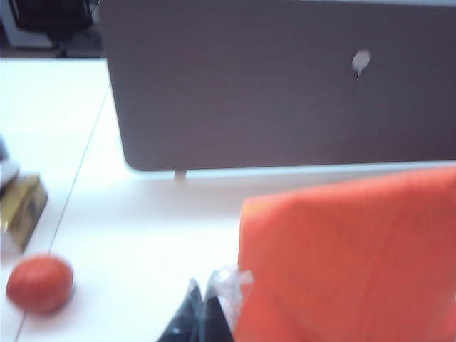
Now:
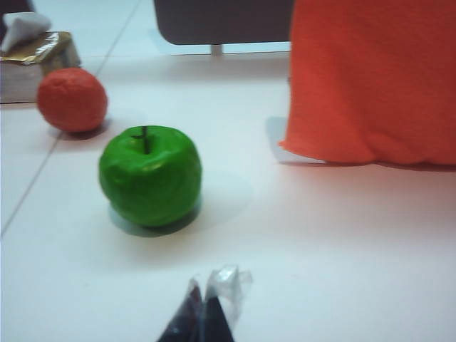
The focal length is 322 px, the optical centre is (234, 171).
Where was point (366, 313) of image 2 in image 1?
out of view
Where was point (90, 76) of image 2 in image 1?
[57, 267]
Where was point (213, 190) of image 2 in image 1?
out of view
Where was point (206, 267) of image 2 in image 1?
out of view
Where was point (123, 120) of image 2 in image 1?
[86, 287]
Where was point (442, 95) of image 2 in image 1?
[350, 321]
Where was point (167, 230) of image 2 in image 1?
out of view
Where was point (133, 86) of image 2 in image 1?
[97, 232]
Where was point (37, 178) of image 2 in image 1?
out of view
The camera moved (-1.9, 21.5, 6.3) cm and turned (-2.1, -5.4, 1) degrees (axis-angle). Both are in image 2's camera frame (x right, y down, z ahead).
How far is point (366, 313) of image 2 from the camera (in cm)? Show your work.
In image 1: out of view, so can't triangulate
Depth by eye ~ 21.2 cm
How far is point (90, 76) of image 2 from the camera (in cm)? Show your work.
In image 1: (57, 267)
Lens distortion: small
Without the rotation = (57, 267) rotated by (2.1, 5.4, -1) degrees = (98, 253)
Disparity in y = 253 - 76 = 177 px
Pixels from centre = 253 - 171 = 82 px
Depth = (focal length * move down - pixels from centre * move ahead) / disparity = (322 * 21.5 - 82 * 6.3) / 177 = (6923 - 516.6) / 177 = 6406.4 / 177 = 36.2 cm
